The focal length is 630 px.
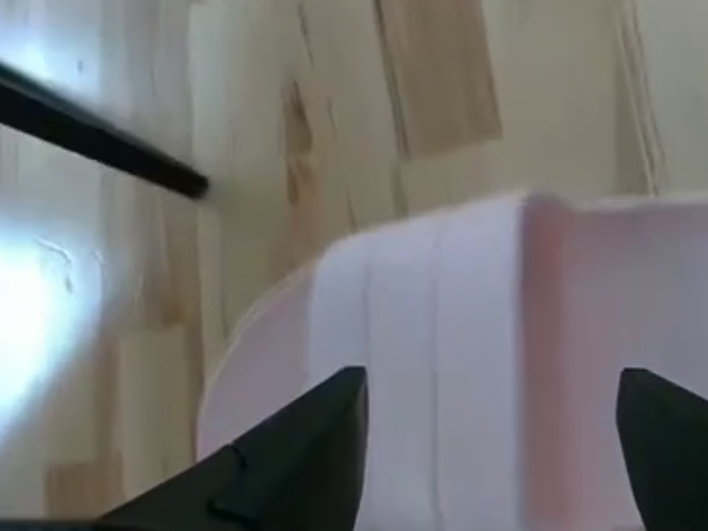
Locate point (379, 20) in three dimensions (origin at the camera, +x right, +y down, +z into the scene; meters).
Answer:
(0.011, -0.097, 0.252)

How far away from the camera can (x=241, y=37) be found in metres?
0.284

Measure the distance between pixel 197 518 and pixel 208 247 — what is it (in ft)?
0.718

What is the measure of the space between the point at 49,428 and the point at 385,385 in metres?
0.198

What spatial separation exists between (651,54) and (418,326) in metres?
0.125

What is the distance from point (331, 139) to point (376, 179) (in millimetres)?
27

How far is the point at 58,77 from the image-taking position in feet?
1.096

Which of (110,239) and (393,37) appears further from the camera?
(110,239)

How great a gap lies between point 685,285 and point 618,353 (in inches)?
1.00

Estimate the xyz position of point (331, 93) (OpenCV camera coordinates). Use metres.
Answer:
(-0.008, -0.069, 0.256)

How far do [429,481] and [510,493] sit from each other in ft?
0.073

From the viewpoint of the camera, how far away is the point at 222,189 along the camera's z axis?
0.896 feet

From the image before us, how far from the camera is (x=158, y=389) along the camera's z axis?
10.58 inches

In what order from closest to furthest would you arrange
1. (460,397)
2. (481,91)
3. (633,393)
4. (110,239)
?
1. (633,393)
2. (460,397)
3. (481,91)
4. (110,239)

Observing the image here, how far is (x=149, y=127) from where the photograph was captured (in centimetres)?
29.9

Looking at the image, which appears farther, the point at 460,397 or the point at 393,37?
the point at 393,37

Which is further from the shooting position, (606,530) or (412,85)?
(412,85)

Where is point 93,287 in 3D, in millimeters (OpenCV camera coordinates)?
(-114, 10, 297)

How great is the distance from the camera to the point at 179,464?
257 mm

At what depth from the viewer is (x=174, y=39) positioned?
0.991 feet

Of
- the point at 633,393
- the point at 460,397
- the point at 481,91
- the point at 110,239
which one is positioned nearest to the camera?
the point at 633,393

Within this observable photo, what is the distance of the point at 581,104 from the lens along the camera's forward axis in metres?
0.206

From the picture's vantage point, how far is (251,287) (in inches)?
10.10
